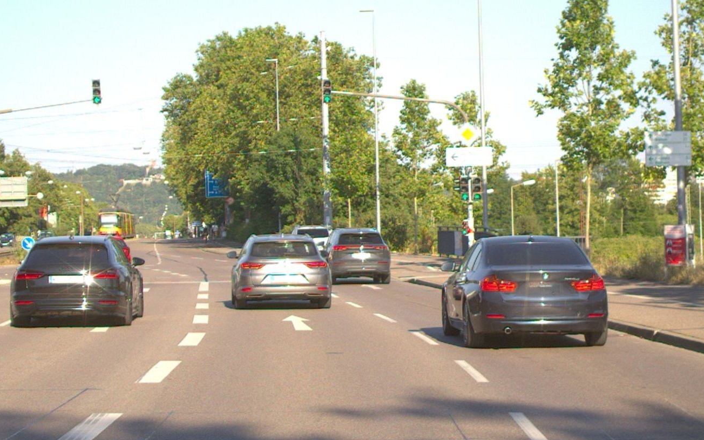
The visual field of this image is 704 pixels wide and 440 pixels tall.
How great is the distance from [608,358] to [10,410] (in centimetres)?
801

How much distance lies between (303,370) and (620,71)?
36980 millimetres

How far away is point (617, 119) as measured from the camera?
56167mm

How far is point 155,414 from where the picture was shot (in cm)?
1524

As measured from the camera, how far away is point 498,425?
47.6 ft

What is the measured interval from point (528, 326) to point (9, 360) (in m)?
6.21

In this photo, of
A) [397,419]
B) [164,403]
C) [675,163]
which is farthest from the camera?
[675,163]

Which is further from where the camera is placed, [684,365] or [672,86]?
[672,86]

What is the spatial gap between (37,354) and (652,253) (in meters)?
23.5

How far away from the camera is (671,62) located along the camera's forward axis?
4513 centimetres

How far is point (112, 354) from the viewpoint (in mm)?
22523

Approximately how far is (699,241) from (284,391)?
2395cm

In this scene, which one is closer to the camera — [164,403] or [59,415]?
[59,415]

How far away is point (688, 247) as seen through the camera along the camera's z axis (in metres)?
40.2

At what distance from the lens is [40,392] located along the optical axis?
687 inches

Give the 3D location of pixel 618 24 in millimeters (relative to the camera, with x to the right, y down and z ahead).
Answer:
(8108, -5913, 56321)

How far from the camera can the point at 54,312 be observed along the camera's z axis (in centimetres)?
2798

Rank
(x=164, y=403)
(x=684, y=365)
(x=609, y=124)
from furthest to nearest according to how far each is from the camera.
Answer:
(x=609, y=124) > (x=684, y=365) > (x=164, y=403)

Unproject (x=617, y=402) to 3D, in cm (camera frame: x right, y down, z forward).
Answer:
(232, 158, 1616)

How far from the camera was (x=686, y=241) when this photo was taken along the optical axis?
4021 cm

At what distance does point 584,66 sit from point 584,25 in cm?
124

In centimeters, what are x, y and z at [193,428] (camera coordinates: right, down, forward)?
(-123, 160, 1428)
